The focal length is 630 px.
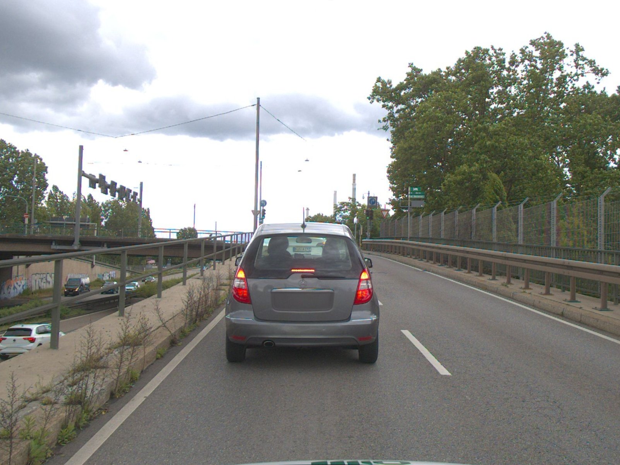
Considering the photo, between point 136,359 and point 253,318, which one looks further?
point 253,318

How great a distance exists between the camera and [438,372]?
6.82 meters

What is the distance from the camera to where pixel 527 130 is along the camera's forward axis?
40.9 metres

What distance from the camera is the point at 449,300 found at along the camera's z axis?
13.6 m

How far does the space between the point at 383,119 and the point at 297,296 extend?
38834 mm

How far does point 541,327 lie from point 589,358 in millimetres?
2491

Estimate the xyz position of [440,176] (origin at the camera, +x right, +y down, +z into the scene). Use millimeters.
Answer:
(7996, -3302, 38210)

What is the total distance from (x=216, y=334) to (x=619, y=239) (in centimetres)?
864

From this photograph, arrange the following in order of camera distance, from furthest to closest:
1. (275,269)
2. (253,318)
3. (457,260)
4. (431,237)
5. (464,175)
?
(464,175) > (431,237) > (457,260) > (275,269) > (253,318)

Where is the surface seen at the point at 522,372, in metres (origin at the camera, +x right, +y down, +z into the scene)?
(2.33, 1.47, 6.81)

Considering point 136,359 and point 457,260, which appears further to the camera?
point 457,260

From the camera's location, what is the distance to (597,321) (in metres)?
10.3

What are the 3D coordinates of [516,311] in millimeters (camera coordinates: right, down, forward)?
(4004, 1456, 12032)

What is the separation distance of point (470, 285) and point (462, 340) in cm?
893

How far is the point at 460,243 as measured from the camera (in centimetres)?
2445

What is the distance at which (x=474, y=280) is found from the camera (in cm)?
1789

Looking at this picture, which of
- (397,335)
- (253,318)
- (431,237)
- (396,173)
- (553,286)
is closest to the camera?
(253,318)

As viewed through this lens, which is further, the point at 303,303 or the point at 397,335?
the point at 397,335

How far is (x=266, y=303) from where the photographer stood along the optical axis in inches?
266

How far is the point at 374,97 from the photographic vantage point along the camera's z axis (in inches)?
1770

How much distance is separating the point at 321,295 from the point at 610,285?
23.0 feet

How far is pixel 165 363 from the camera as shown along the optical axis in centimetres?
709

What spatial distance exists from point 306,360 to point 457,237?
20.0 meters
